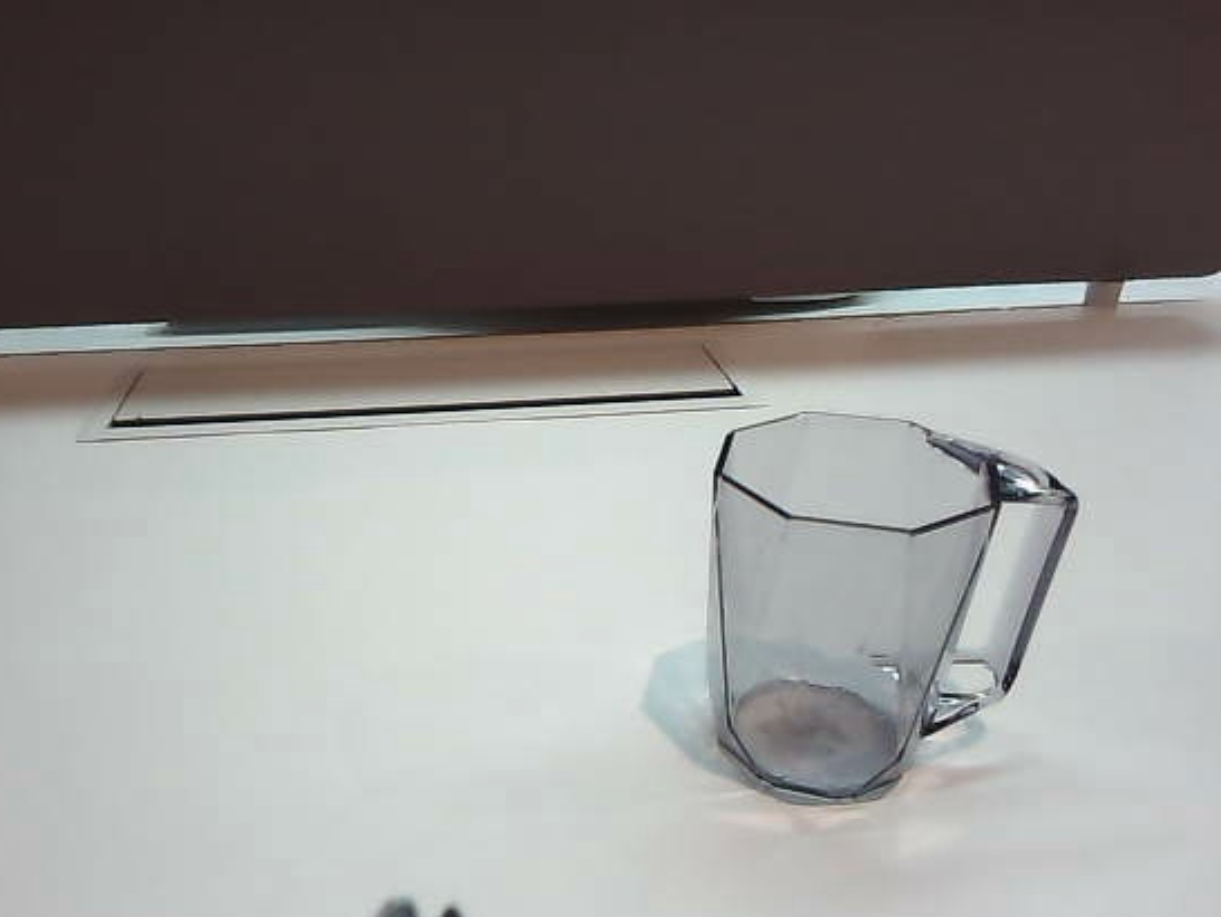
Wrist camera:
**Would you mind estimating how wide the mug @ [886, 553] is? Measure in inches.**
4.2 in

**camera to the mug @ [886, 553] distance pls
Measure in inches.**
10.6 in

